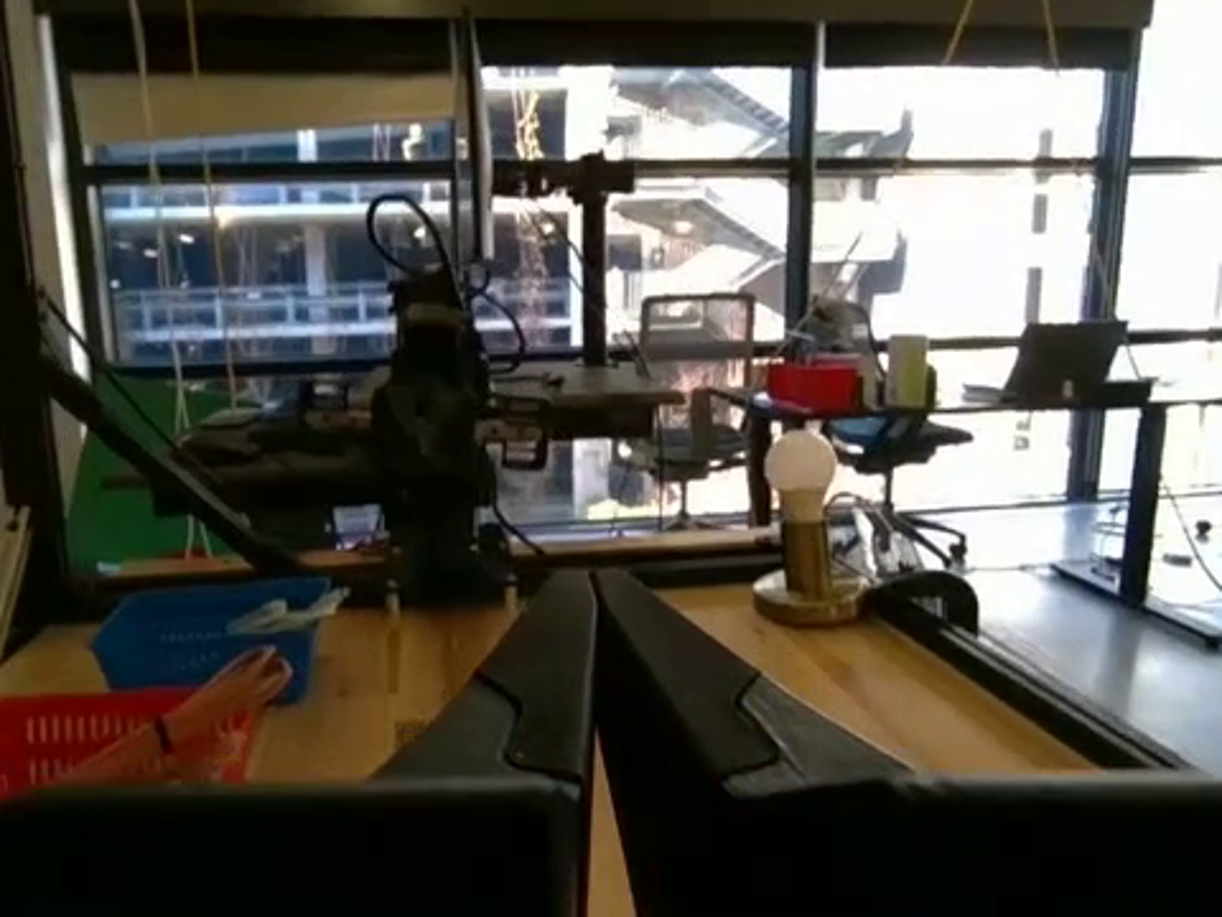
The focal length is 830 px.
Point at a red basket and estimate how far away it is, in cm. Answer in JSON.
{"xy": [29, 737], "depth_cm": 46.7}
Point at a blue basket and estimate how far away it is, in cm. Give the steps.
Pixel: (164, 645)
Edge pixels: (92, 640), (314, 640)
Span in the image = 314 - 92 = 222 px
True span ≈ 16.0 cm
Depth = focal length · true span / span in the image = 830 · 16.0 / 222 = 59.8 cm
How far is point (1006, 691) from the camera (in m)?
0.550
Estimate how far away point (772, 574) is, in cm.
76.5
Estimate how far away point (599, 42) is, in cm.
344.0
